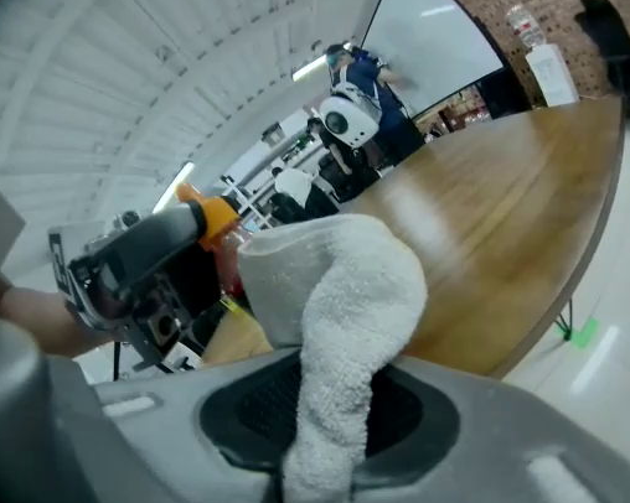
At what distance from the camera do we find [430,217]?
0.209 meters

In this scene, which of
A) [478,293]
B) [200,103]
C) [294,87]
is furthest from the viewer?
[294,87]

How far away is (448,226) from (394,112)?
141.7cm

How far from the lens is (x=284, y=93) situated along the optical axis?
3.101 metres

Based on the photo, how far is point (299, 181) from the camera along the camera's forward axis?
8.027ft

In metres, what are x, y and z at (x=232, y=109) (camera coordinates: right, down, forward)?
(-1.514, -2.510, 2.776)

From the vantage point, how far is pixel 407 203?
0.291 meters

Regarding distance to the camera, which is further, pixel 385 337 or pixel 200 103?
pixel 200 103

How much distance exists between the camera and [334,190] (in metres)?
2.967

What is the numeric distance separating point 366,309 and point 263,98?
166.34 inches

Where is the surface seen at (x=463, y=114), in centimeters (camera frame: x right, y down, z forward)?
(202.1, -195.9, 180.3)

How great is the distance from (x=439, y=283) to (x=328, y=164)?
10.428 feet

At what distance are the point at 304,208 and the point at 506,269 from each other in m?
2.467

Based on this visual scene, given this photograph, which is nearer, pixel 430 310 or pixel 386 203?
pixel 430 310

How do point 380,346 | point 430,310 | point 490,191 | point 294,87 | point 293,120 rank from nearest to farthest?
1. point 380,346
2. point 430,310
3. point 490,191
4. point 294,87
5. point 293,120

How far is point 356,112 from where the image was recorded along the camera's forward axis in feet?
3.451

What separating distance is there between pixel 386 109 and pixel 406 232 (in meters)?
1.370

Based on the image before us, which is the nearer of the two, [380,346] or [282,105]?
[380,346]

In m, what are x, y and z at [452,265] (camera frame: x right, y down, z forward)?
(0.114, 0.012, 0.132)

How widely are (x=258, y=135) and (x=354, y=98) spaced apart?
3.324 meters

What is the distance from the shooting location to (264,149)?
13.029 ft

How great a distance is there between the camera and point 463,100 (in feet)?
5.327

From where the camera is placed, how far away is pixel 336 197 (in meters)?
2.987
